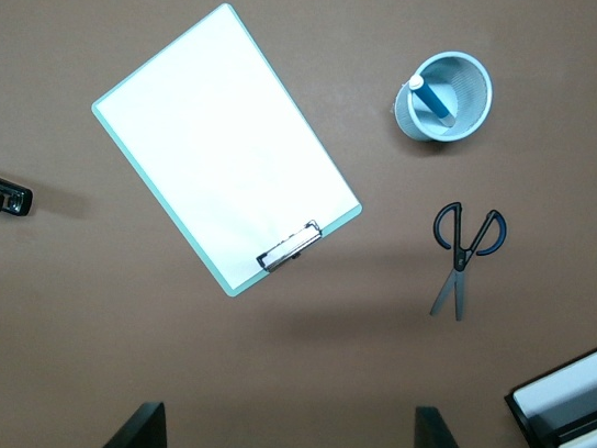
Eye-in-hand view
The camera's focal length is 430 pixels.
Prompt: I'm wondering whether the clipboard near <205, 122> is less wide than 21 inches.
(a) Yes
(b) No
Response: a

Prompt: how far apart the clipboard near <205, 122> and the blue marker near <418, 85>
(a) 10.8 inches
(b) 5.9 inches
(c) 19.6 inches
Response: a

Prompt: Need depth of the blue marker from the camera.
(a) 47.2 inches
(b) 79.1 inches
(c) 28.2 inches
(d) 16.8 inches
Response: d

